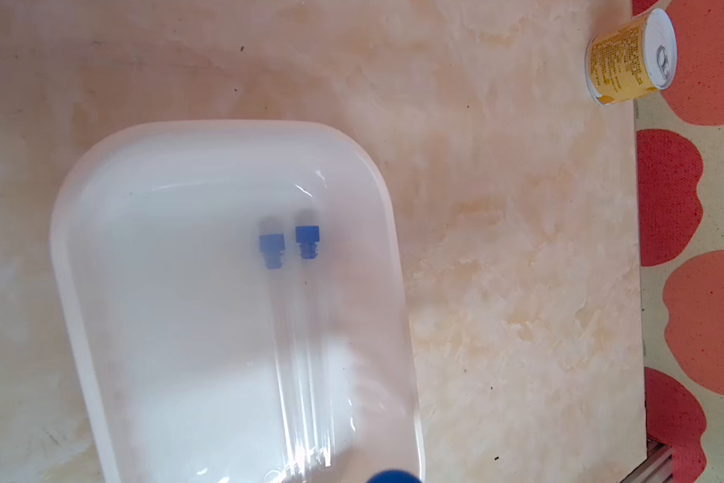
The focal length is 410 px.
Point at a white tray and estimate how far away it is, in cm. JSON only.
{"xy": [71, 283], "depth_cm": 16.1}
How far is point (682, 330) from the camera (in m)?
0.61
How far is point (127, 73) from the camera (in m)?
0.22
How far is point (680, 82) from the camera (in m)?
0.56
